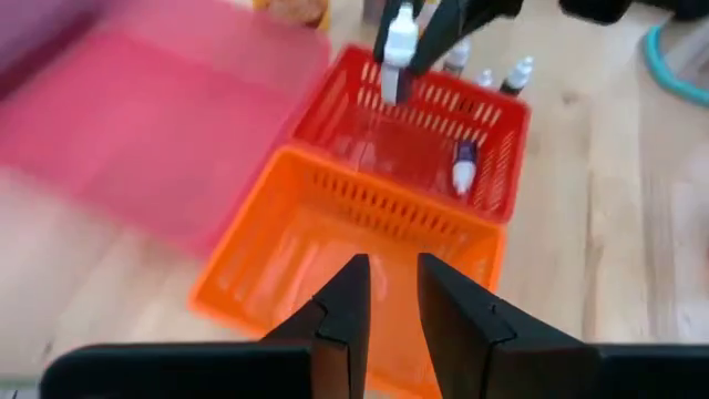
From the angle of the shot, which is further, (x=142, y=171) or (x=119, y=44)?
(x=119, y=44)

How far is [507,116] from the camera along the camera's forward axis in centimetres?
27.4

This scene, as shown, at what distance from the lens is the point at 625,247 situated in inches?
11.09

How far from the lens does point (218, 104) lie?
12.25 inches

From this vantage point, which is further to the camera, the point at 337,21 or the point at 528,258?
the point at 337,21

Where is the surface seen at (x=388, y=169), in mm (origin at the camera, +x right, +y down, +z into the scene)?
(25, -28, 292)

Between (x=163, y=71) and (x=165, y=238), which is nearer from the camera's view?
(x=165, y=238)

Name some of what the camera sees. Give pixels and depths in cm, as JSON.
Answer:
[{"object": "orange basket", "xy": [334, 239], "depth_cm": 26.0}, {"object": "red basket", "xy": [411, 140], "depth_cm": 30.9}]

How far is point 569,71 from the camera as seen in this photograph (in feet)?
1.233

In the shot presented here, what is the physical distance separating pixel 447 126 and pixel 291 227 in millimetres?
154

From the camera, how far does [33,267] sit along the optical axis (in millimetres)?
234

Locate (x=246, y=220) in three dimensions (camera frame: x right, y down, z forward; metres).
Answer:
(-0.064, 0.010, 0.207)

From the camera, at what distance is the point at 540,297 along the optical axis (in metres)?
0.256

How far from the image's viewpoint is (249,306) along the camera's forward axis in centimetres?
23.1

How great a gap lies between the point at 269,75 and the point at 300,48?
0.050 metres

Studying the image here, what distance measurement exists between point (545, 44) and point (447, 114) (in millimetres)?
195

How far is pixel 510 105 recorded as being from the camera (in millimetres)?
269

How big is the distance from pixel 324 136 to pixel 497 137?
138 mm
